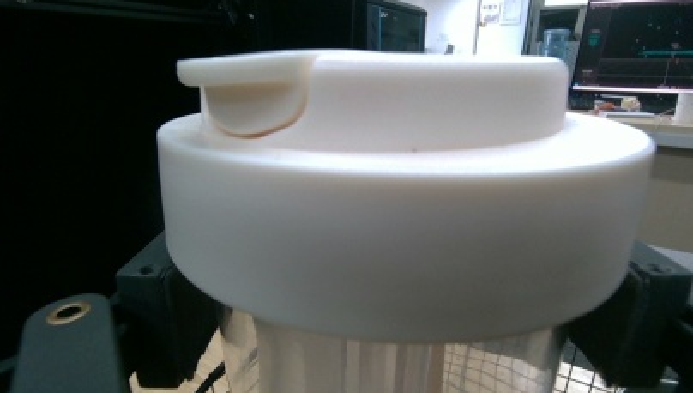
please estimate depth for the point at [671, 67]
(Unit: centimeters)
about 140.8 cm
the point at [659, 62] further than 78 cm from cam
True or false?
true
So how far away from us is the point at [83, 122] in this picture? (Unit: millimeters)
about 942 mm
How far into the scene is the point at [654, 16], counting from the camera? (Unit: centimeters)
about 139.2 cm
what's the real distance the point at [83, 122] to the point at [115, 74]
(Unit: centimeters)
about 15.3 cm
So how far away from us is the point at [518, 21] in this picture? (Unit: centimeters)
about 379.4 cm
